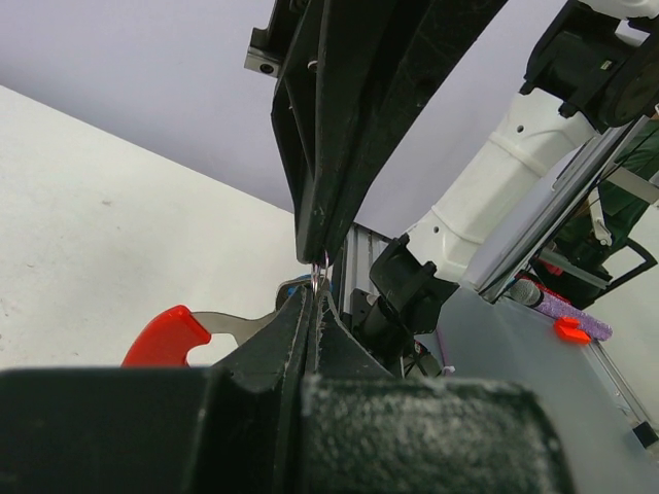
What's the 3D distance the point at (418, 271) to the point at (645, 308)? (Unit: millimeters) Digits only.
1975
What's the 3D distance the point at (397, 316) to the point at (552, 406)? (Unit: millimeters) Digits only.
319
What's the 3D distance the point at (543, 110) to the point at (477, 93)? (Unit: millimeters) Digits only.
303
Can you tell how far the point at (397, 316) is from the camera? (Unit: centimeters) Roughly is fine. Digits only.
46
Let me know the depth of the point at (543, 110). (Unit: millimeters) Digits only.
356
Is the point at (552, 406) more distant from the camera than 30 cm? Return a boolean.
True
